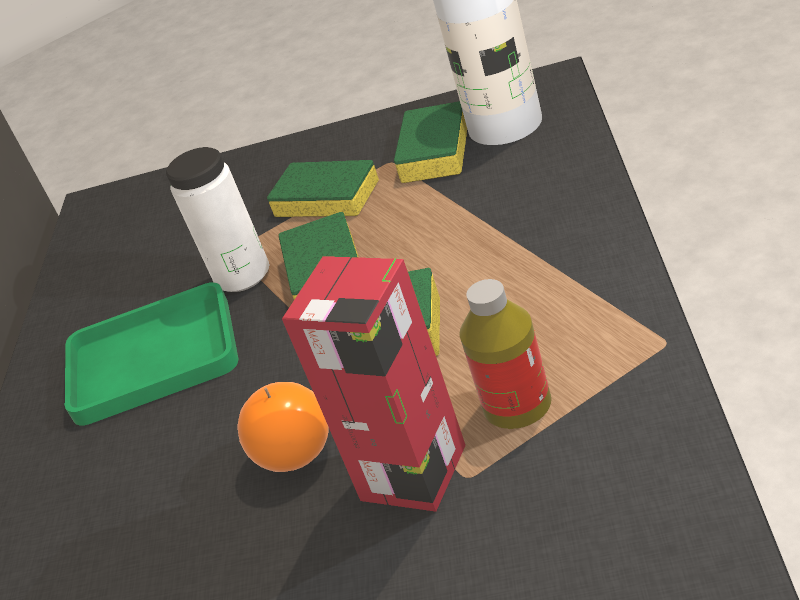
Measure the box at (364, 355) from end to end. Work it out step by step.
Real span ≈ 21.5 cm
Endpoints: (332, 257), (415, 508)
Apparent span = √((415 − 332)² + (508 − 257)²) = 264 px
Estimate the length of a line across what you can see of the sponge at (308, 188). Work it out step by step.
Real span ≈ 11.7 cm
Endpoints: (272, 189), (373, 187)
Apparent span = √((373 − 272)² + (189 − 187)²) = 101 px
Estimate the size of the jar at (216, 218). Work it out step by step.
Real span ≈ 15.5 cm
Endpoints: (187, 151), (246, 288)
Apparent span = √((246 − 187)² + (288 − 151)²) = 149 px
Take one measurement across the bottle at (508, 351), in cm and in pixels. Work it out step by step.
Real span ≈ 5.8 cm
Endpoints: (468, 363), (537, 343)
Apparent span = √((537 − 468)² + (363 − 343)²) = 72 px
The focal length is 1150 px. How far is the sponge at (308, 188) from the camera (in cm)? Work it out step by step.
Distance = focal length × real span / apparent span = 1150 × 11.7 / 101 = 133.2 cm
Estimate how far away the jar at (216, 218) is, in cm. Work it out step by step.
Distance = focal length × real span / apparent span = 1150 × 15.5 / 149 = 119.6 cm
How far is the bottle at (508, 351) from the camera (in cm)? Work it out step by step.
Distance = focal length × real span / apparent span = 1150 × 5.8 / 72 = 92.6 cm
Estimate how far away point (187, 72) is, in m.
3.232
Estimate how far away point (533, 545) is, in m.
0.861
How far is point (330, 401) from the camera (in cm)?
86.6
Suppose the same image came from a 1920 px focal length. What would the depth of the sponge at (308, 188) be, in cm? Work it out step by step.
Distance = focal length × real span / apparent span = 1920 × 11.7 / 101 = 222.4 cm
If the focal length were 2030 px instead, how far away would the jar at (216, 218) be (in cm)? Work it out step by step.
Distance = focal length × real span / apparent span = 2030 × 15.5 / 149 = 211.2 cm
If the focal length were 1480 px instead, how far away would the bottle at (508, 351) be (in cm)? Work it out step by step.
Distance = focal length × real span / apparent span = 1480 × 5.8 / 72 = 119.2 cm
